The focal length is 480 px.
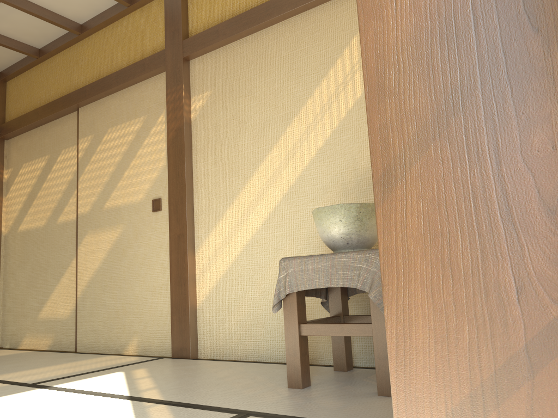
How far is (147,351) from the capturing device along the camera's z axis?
12.1 ft

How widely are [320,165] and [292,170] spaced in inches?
8.2

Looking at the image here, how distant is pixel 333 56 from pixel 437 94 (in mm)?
2697

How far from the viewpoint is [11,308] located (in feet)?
16.2

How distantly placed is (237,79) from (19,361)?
8.87 ft

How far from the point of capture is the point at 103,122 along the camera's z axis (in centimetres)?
431

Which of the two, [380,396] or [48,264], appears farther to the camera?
[48,264]

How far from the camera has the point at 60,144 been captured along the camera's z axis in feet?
15.5

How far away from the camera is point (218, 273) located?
3360 mm

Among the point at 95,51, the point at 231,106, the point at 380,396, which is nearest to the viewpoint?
the point at 380,396

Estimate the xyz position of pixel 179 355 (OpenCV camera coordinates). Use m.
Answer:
(-0.70, 1.03, 3.40)

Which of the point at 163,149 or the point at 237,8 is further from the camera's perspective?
the point at 163,149

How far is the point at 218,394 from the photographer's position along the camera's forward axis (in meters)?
2.14

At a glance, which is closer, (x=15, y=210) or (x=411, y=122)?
(x=411, y=122)

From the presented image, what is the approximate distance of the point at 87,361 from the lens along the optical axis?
348 centimetres

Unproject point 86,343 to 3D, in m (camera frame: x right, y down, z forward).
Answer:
(-1.65, 1.15, 4.15)

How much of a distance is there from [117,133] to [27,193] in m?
1.53

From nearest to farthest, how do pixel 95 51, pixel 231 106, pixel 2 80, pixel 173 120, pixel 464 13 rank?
1. pixel 464 13
2. pixel 231 106
3. pixel 173 120
4. pixel 95 51
5. pixel 2 80

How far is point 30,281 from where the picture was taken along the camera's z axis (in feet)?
15.7

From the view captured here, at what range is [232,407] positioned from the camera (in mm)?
1894

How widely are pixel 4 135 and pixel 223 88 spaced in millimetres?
3056

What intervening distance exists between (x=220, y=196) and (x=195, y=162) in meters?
0.37

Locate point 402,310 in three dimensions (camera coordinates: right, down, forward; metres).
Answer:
(0.11, 0.09, 0.44)
